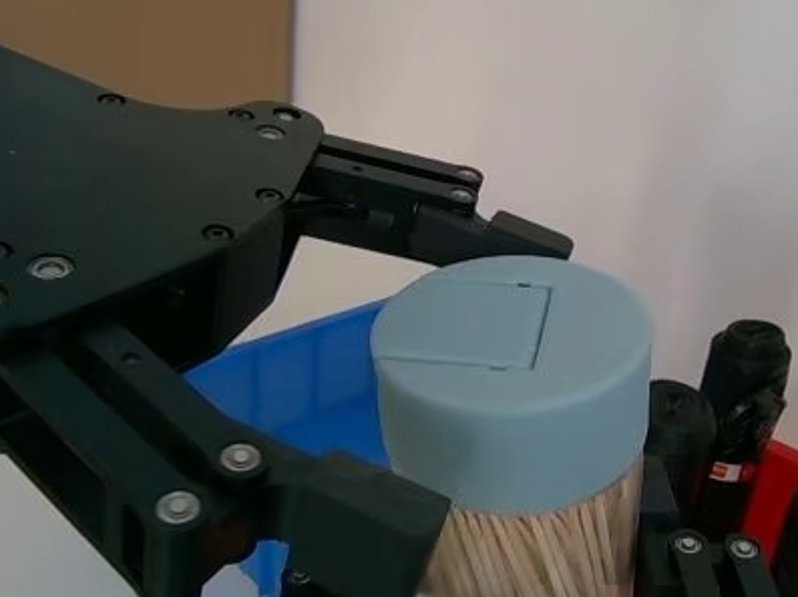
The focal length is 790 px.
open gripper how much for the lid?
44 millimetres
